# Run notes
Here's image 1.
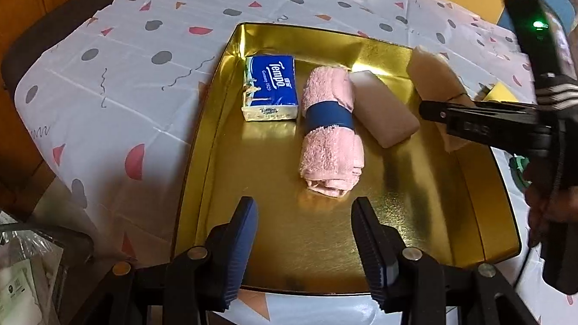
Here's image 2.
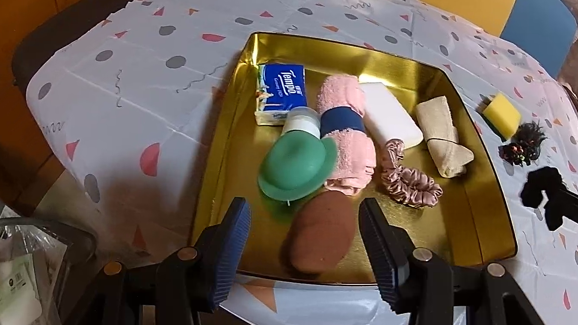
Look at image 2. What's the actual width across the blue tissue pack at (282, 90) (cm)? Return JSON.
{"estimate_cm": 5.2}
